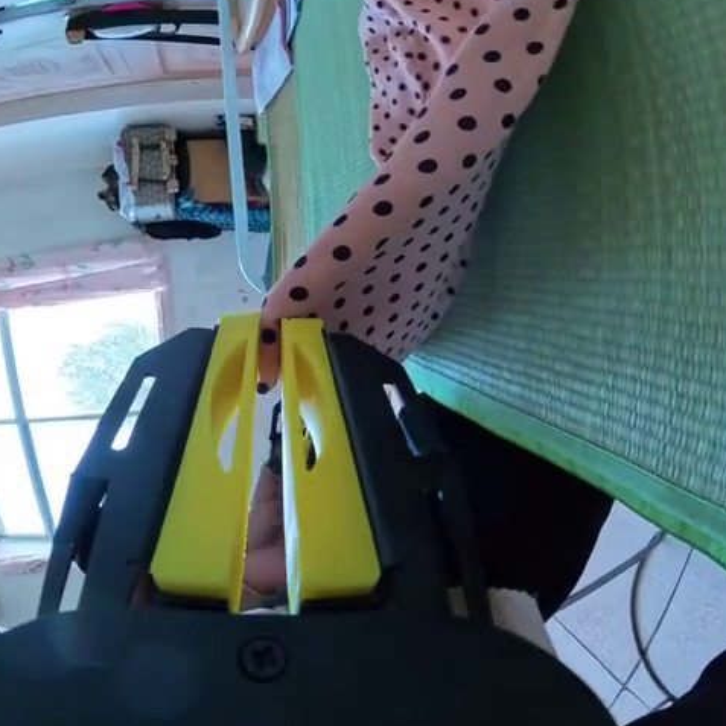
Input: Kindly provide the distance between the spot at <128, 50> and the spot at <55, 163>. Report lengths in m.
Output: Approx. 1.77 meters.
Input: Is the spot at <61, 388> nearer to the point the photo was taken from than the spot at <5, 128>?
Output: No.
Input: How far is the spot at <61, 388> from the spot at <5, 128>, in m?
Output: Approx. 2.63 meters.
Input: the camera and the spot at <78, 396> less than 2 meters apart?
Output: No.
Input: In the actual world, the spot at <629, 289> is how far from the spot at <6, 128>, in m?
Output: Approx. 3.22 meters.
